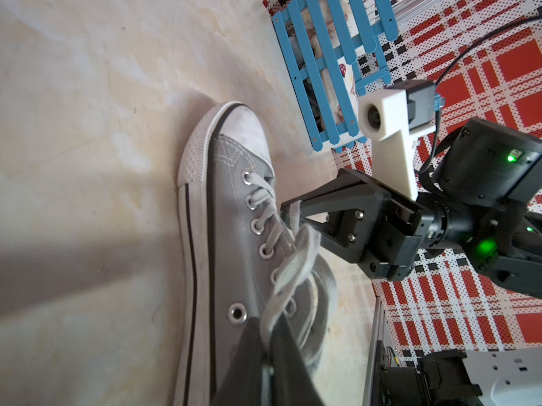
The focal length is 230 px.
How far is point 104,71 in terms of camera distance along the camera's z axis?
124 mm

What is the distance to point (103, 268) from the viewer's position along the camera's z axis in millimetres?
101

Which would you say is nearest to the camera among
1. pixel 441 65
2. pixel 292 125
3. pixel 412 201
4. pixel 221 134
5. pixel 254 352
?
pixel 254 352

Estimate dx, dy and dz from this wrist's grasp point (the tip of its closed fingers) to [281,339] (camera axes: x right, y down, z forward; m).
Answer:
(0.006, -0.006, -0.018)

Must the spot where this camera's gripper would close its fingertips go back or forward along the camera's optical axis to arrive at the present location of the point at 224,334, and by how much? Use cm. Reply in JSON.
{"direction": "forward", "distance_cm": 1.9}

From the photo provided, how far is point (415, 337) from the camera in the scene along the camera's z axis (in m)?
0.70

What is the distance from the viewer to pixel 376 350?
0.50m

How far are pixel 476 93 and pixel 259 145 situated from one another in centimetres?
74.6

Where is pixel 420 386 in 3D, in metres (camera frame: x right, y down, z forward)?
(0.247, 0.286, 0.389)

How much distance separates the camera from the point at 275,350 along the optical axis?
7.5cm

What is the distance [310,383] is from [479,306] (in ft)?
2.68

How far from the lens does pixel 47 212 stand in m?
0.09

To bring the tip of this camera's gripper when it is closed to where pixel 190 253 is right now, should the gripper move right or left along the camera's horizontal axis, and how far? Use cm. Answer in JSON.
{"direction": "left", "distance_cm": 4.6}

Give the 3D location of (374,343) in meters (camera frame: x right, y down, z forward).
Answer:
(0.216, 0.278, 0.490)

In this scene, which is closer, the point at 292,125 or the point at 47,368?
the point at 47,368

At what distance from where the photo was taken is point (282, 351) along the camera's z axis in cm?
7.3

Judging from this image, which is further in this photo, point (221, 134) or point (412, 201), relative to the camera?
point (412, 201)

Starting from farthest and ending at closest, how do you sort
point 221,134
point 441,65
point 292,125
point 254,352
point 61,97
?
1. point 441,65
2. point 292,125
3. point 221,134
4. point 61,97
5. point 254,352

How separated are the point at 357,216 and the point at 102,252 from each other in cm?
17.9

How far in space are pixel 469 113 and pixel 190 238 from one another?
80.2cm

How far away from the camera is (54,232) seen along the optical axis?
3.47 inches

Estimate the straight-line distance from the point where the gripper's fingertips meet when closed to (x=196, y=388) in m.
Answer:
0.05

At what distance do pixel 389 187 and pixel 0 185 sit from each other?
0.24 meters

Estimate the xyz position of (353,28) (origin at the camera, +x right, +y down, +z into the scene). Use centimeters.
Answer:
(16.4, -32.4, 45.4)

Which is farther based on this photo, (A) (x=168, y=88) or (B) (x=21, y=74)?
(A) (x=168, y=88)

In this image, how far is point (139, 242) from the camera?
11.8cm

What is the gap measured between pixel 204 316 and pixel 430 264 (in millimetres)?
752
